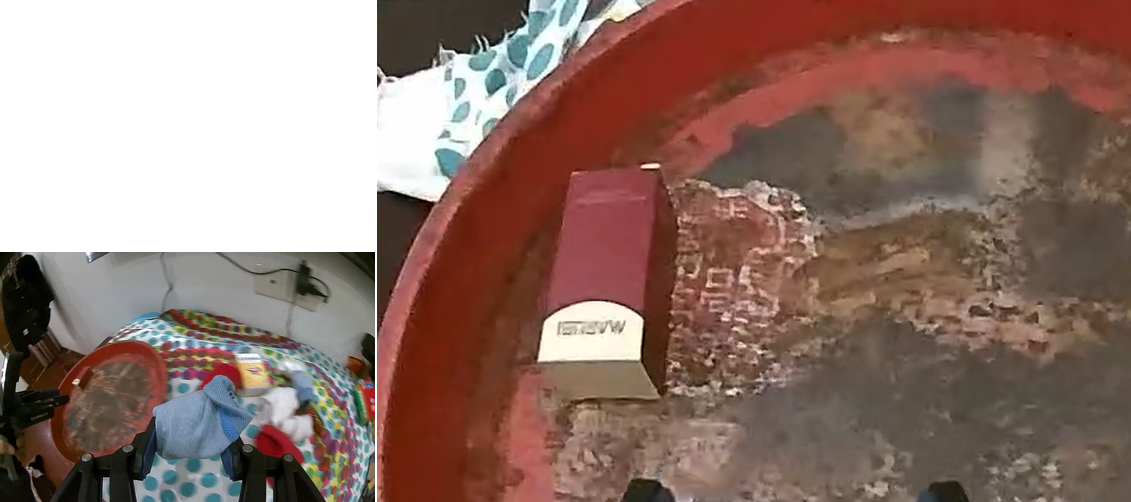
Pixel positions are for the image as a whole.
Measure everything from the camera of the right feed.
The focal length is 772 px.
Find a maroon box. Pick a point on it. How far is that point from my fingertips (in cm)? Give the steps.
Where the fingertips would meet: at (792, 495), depth: about 13.1 cm
Maroon box: at (612, 282), depth: about 19.9 cm
Forward = object depth - fingertip depth = 19.9 - 13.1 = 6.8 cm
Right of the fingertips: about -4.7 cm
Down from the fingertips: about -3.8 cm
Distance = sqrt(forward^2 + right^2 + down^2) = sqrt(6.8^2 + (-4.7)^2 + (-3.8)^2) = 9.1 cm
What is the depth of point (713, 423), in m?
0.209
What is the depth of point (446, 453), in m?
0.198
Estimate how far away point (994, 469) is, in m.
0.195
